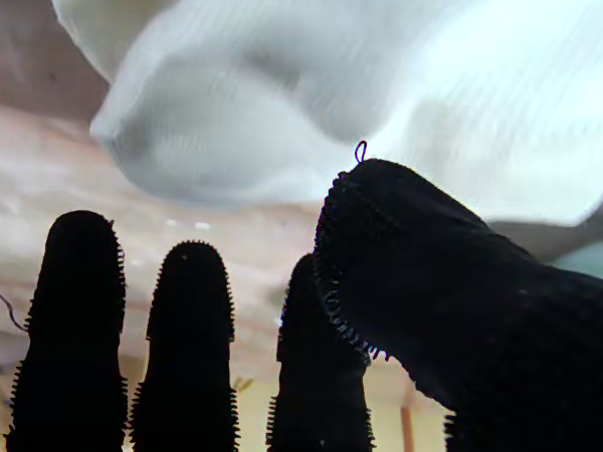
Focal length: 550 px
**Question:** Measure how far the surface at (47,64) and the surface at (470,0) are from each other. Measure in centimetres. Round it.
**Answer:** Roughly 8 cm

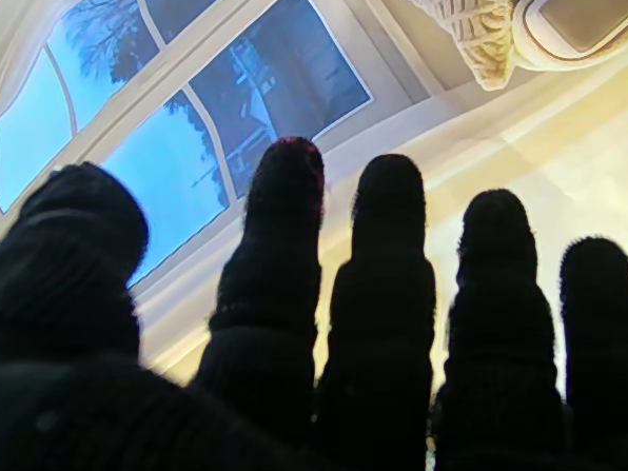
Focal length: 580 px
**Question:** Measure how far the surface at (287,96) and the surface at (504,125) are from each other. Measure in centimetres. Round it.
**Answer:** Roughly 27 cm

